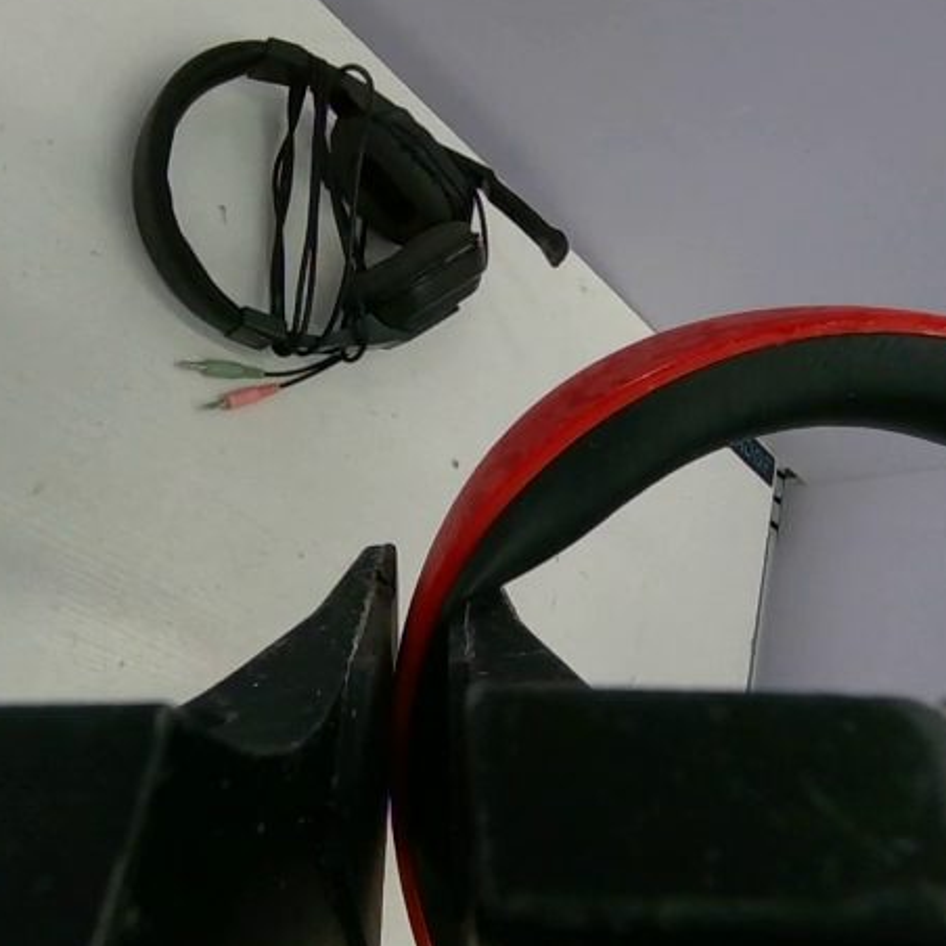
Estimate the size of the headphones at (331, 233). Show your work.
Real size: about 17.9 cm
Opposite edges: (158, 97), (441, 320)
Apparent size = sqrt((441 - 158)^2 + (320 - 97)^2) = 360 px
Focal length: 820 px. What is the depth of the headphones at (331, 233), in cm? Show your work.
Depth = focal length * real size / apparent size = 820 * 17.9 / 360 = 40.8 cm
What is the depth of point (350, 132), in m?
0.447
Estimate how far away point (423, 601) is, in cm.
11.0
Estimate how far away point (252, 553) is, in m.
0.434
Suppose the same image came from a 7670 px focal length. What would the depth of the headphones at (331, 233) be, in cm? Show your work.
Depth = focal length * real size / apparent size = 7670 * 17.9 / 360 = 381.4 cm
